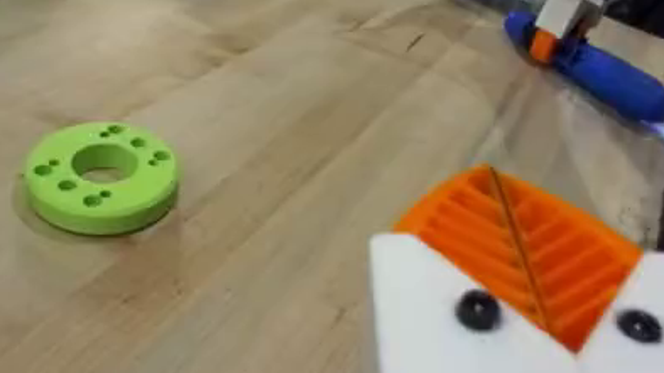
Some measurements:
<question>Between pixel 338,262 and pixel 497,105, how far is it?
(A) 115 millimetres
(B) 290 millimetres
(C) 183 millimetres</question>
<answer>B</answer>
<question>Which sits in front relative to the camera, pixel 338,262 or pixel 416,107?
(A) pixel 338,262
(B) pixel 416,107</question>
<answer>A</answer>
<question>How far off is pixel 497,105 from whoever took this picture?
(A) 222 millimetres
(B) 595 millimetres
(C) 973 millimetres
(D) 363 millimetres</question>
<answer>B</answer>
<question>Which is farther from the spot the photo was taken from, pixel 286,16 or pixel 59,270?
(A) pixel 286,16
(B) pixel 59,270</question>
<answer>A</answer>
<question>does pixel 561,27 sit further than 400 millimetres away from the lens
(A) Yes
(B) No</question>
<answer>A</answer>
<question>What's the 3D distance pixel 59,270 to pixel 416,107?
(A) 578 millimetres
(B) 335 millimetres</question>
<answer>B</answer>
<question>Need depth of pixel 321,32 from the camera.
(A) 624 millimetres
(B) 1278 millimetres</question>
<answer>A</answer>
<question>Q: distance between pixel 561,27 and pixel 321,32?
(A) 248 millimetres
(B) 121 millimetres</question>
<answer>A</answer>
